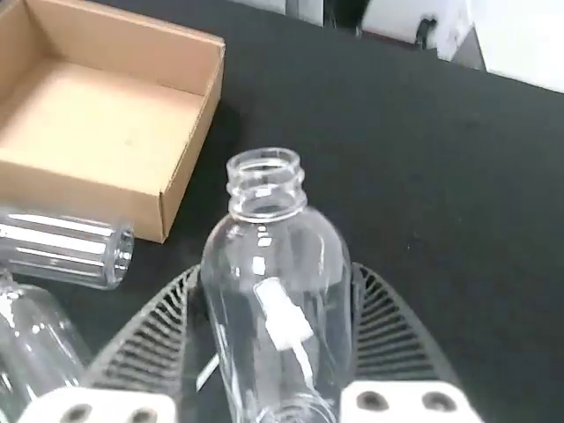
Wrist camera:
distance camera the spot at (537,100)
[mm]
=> 391 millimetres
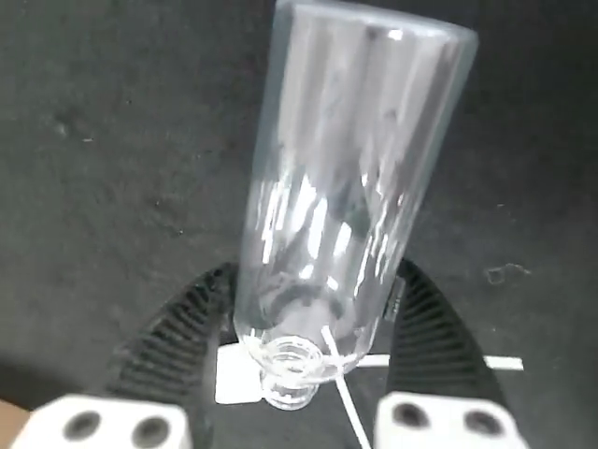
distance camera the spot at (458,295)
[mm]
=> 156 millimetres
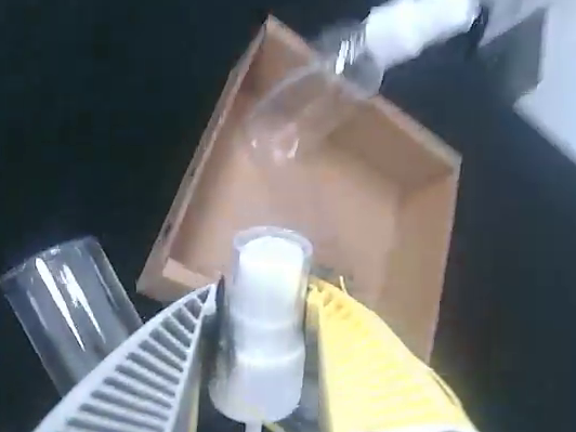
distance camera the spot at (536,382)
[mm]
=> 387 millimetres
